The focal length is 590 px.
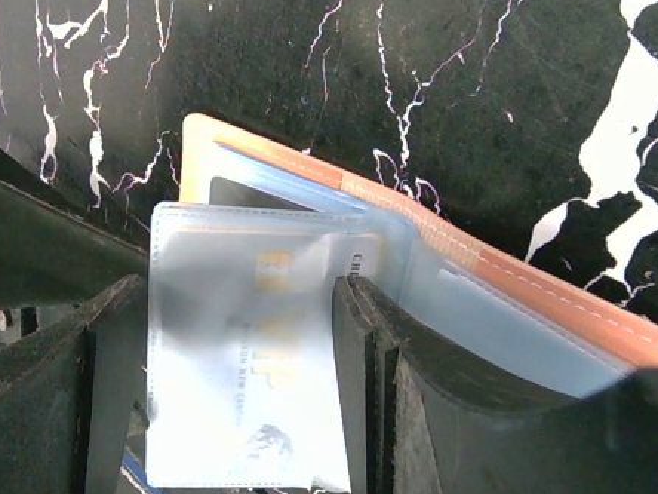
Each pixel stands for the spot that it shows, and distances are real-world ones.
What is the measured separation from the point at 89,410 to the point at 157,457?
0.081 m

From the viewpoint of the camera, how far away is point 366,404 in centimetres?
10.5

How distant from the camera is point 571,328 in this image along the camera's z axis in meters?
0.125

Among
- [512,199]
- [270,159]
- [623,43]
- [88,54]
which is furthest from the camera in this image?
[88,54]

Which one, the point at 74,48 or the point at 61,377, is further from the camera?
the point at 74,48

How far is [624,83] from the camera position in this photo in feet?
0.371

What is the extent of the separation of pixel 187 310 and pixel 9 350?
58 mm

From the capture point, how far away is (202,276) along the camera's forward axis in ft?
0.461

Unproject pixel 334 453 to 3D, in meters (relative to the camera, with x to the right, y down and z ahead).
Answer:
(0.001, 0.059, 0.171)

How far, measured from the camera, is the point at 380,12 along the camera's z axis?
0.135 m

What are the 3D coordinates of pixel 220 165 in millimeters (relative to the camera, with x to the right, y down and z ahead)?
(-33, -25, 172)

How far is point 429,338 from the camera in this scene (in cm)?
10.1

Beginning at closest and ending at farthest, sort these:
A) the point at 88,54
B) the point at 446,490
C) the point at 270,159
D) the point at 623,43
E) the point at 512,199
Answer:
1. the point at 446,490
2. the point at 623,43
3. the point at 512,199
4. the point at 270,159
5. the point at 88,54

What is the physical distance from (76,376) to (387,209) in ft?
0.285

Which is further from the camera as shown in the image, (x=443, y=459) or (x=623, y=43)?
(x=623, y=43)

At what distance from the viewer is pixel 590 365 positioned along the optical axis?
0.123 metres

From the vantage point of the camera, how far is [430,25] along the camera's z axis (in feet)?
0.426

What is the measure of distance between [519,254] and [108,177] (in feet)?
0.522

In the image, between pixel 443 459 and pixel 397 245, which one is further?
pixel 397 245

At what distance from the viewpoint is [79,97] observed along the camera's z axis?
217 millimetres

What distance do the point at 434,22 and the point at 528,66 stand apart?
0.023m

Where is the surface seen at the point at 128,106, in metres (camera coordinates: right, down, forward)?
(-0.072, -0.051, 0.202)
